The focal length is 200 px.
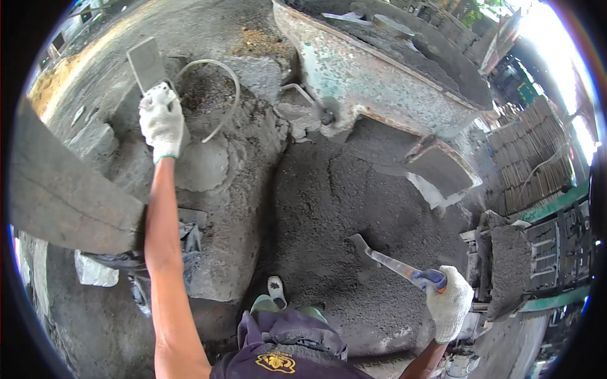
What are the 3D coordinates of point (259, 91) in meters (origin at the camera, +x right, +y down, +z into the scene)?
(-0.209, -0.444, 0.751)

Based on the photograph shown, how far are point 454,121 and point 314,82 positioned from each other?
0.668 metres

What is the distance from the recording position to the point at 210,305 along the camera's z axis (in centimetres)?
90.2

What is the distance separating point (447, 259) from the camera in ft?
4.466

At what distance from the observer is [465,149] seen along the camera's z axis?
1840 millimetres

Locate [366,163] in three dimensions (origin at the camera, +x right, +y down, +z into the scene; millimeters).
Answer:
(336, -166, 1069)

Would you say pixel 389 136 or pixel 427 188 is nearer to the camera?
pixel 389 136

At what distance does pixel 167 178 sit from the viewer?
0.998 ft

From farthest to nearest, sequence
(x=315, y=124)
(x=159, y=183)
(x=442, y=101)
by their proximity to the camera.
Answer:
(x=315, y=124)
(x=442, y=101)
(x=159, y=183)

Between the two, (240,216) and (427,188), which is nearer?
(240,216)

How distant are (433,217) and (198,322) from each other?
182.3 centimetres

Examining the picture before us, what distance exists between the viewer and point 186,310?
0.612ft

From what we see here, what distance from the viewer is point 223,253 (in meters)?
0.707

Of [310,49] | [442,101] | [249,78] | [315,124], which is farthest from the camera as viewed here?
[315,124]

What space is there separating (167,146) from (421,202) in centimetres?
135.0

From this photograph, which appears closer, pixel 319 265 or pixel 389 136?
pixel 389 136

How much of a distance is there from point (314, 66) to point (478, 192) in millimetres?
2289

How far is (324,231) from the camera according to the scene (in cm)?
105.7

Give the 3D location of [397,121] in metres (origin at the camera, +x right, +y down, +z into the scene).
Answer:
(0.386, -0.303, 0.729)

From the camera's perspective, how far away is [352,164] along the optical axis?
1.071m

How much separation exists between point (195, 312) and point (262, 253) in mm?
584

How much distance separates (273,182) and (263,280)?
2.162 feet

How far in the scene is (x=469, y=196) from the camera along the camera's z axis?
5.396 ft
